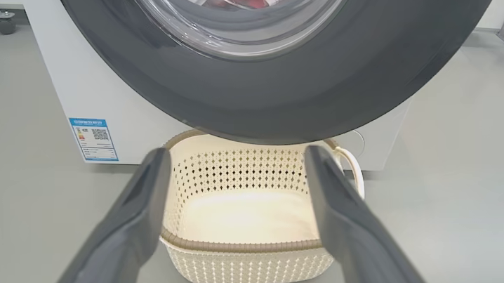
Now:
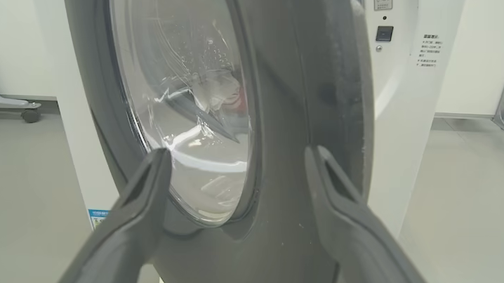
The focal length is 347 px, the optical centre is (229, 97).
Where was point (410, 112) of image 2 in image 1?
hidden
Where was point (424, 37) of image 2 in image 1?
out of view
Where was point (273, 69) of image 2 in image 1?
moved
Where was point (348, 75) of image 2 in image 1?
moved
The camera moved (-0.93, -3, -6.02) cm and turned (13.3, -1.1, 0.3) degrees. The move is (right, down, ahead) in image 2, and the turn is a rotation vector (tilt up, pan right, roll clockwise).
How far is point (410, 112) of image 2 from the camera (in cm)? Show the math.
Same point in image 1: hidden, so can't triangulate
Estimated depth ≈ 48.3 cm
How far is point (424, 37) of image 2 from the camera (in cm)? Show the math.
Same point in image 1: out of view, so can't triangulate
Estimated depth ≈ 43.6 cm
